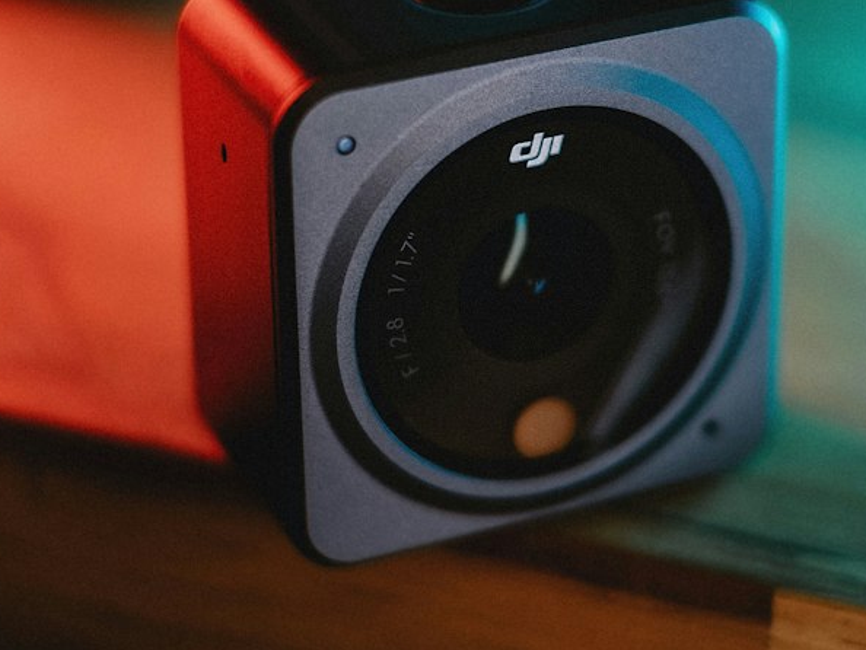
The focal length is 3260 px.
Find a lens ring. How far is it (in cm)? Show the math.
Location: (442, 145)
Edges: (337, 433), (712, 110)
Apparent span = sqrt((712 - 337)^2 + (433 - 110)^2) = 495 px
Actual span ≈ 3.6 cm
Depth = focal length * actual span / apparent span = 3260 * 3.6 / 495 = 23.7 cm
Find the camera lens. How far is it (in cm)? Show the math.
Location: (544, 295)
Edges: (395, 435), (693, 150)
Apparent span = sqrt((693 - 395)^2 + (435 - 150)^2) = 412 px
Actual span ≈ 3.1 cm
Depth = focal length * actual span / apparent span = 3260 * 3.1 / 412 = 24.5 cm
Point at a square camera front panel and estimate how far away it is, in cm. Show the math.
Location: (429, 137)
Edges: (302, 439), (773, 19)
Apparent span = sqrt((773 - 302)^2 + (439 - 19)^2) = 631 px
Actual span ≈ 4.6 cm
Depth = focal length * actual span / apparent span = 3260 * 4.6 / 631 = 23.8 cm
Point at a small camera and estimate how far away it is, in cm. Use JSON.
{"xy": [481, 223], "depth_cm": 24.2}
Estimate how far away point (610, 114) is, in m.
0.241
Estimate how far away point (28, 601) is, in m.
0.269
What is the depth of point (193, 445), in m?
0.257
